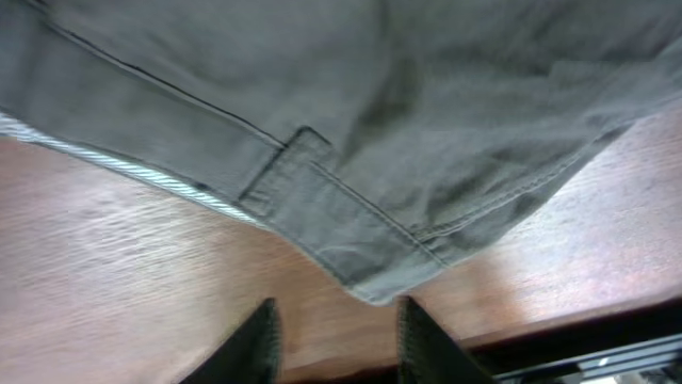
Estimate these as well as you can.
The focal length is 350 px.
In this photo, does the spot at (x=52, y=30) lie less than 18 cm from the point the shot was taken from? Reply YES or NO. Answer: YES.
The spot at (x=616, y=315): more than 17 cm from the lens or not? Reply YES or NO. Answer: YES.
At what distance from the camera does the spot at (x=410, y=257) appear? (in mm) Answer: 176
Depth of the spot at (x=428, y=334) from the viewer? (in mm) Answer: 71
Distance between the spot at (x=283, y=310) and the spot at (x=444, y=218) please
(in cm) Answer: 10.5
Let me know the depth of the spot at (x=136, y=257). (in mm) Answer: 158
